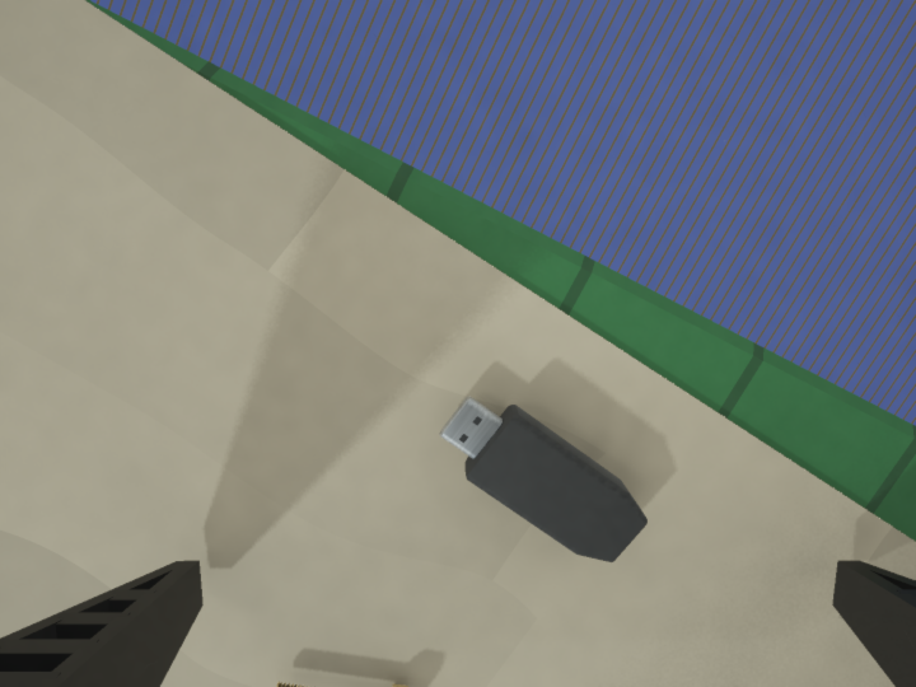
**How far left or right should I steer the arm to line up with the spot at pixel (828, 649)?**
right by 5.8 cm

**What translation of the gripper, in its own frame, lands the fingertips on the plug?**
right by 0.4 cm, up by 2.0 cm, back by 0.4 cm

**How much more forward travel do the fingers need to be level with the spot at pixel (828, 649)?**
0.6 cm

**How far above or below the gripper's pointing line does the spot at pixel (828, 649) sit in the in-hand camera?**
down by 1.7 cm

